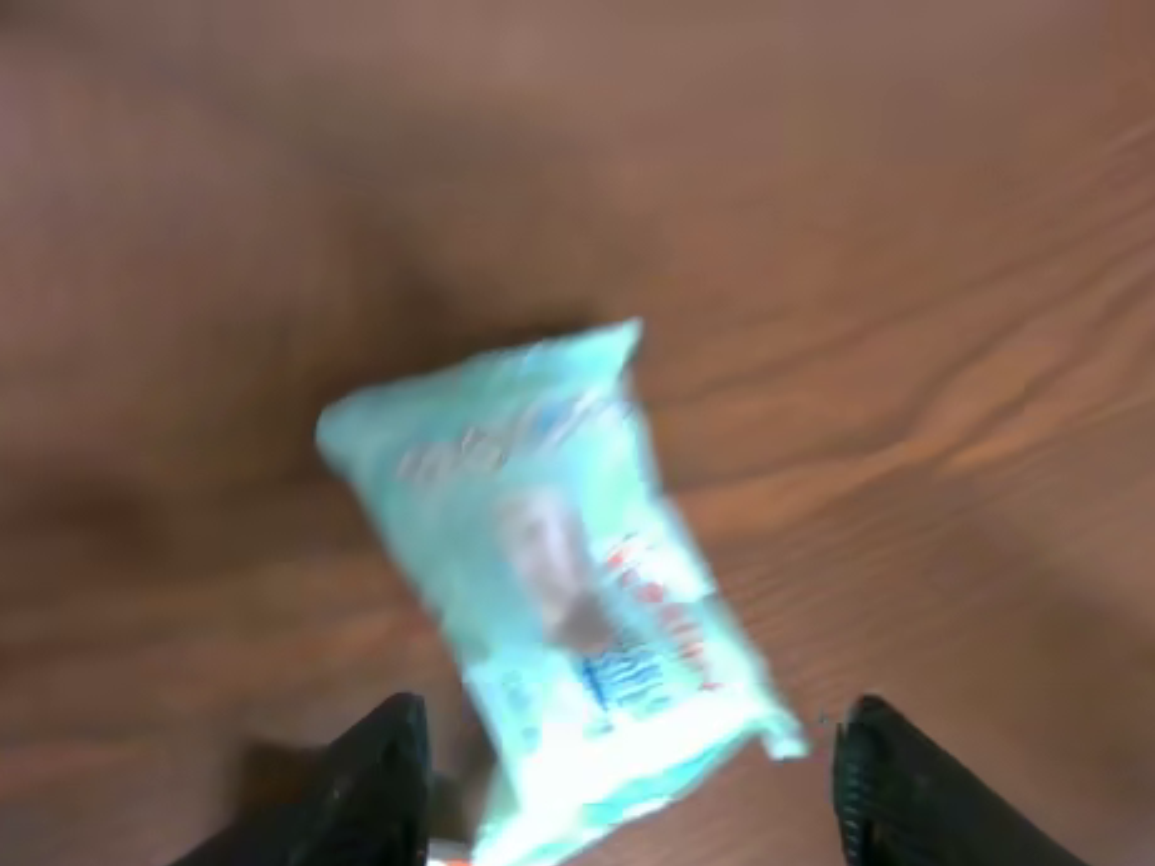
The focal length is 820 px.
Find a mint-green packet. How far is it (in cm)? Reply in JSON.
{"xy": [548, 588], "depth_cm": 19.3}
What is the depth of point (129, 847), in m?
0.181
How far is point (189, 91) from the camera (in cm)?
23.3
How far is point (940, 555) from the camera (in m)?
0.272
